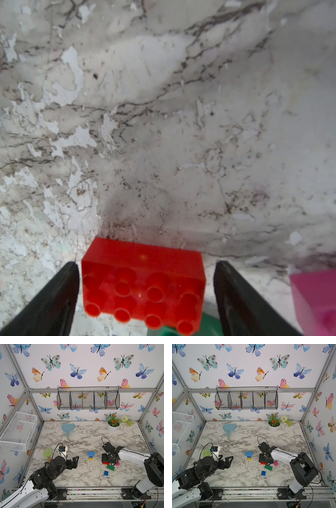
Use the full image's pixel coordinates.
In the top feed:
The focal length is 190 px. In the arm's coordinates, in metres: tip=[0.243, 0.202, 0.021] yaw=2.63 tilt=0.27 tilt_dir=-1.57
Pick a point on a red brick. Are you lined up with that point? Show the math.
Red brick: pixel (143, 287)
Spot straight below the gripper: (142, 274)
Gap right in the picture ~ 0.001 m
Gap up in the picture ~ -0.006 m
Picture right, in the arm's axes = (cos(yaw), sin(yaw)) = (cos(2.63), sin(2.63)) = (-0.872, 0.490)
Picture up, in the arm's axes = (-sin(yaw), cos(yaw)) = (-0.490, -0.872)
Move = gap right * picture right + gap up * picture up = 0.001 * (-0.872, 0.490) + (-0.006) * (-0.490, -0.872) = (0.002, 0.006) m
Target = tip + move = (0.243, 0.202) + (0.002, 0.006) = (0.245, 0.208) m
Length of the move = sqrt(0.002**2 + 0.006**2) = 0.006 m
Lined up (within 0.02 m)? 0.006 < 0.02, so yes
